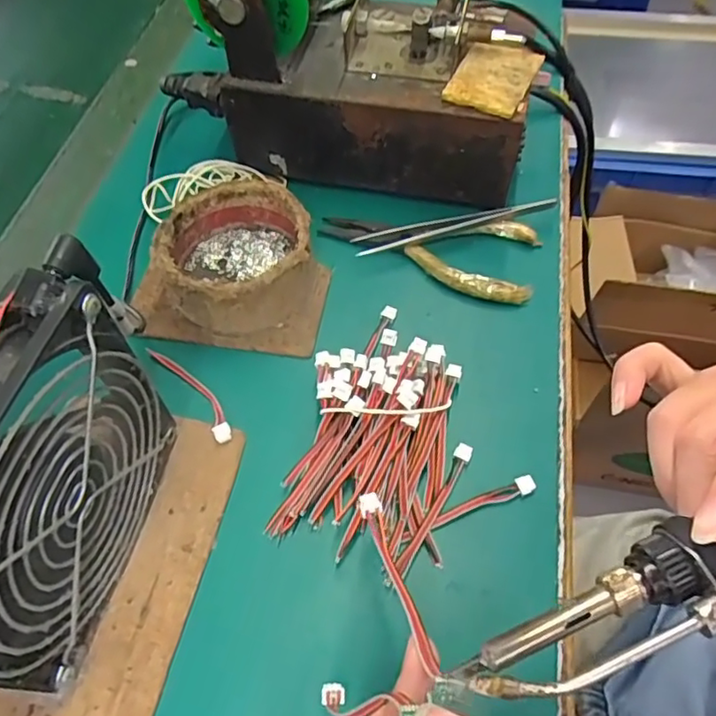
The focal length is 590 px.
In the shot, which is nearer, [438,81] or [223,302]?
[223,302]

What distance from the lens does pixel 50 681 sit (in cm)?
23.4

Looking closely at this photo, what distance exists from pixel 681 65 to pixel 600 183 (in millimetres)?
406

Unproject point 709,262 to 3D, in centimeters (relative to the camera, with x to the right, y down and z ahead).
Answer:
(55.2, -15.0, 92.5)

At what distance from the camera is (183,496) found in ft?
0.93

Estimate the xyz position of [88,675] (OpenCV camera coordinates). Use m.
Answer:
(-0.110, 0.129, 0.244)

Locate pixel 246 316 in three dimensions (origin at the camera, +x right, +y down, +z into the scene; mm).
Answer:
(-59, -22, 315)

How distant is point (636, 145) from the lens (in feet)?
3.10

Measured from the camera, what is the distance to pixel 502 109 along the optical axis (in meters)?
0.32

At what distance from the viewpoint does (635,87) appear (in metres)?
1.13

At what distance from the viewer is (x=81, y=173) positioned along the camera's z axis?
1.307 feet

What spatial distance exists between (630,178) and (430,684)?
100.2 cm

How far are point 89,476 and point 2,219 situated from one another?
0.26 m

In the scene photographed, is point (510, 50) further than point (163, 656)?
Yes

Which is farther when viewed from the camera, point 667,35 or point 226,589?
point 667,35

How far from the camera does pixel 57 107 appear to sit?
0.45m

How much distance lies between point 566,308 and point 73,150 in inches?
13.81

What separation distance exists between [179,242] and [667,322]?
696 mm

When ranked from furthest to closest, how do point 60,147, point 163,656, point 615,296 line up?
point 615,296 → point 60,147 → point 163,656

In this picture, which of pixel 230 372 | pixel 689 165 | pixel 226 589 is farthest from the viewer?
pixel 689 165

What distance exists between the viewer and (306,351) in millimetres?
325

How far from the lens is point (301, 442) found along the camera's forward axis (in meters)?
0.31

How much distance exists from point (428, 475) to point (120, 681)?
0.511 feet
